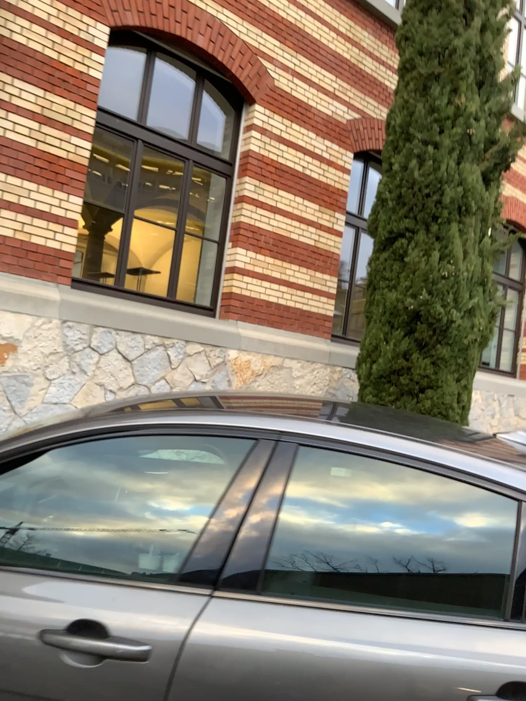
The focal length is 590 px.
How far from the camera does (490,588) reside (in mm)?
1379

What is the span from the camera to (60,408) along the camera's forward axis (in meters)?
4.85

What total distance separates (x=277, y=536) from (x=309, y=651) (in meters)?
0.26

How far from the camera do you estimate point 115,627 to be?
1.30 m

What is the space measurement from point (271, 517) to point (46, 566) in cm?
55

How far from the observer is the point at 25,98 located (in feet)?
15.6

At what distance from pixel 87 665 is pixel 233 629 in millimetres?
329

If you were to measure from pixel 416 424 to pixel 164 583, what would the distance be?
792 mm

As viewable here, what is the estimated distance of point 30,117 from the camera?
4.80 meters

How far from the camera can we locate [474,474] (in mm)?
1473

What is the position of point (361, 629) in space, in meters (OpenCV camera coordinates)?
(0.21, 0.62, 1.26)

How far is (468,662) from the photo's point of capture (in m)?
1.22

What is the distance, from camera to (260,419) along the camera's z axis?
156cm

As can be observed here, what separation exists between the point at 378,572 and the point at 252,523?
0.31 metres

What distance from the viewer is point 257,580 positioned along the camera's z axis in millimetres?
1355

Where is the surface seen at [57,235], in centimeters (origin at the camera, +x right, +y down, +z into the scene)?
(-173, -91, 497)

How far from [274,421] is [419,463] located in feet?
1.25

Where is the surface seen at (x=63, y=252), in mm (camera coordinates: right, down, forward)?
(-1692, -774, 4996)
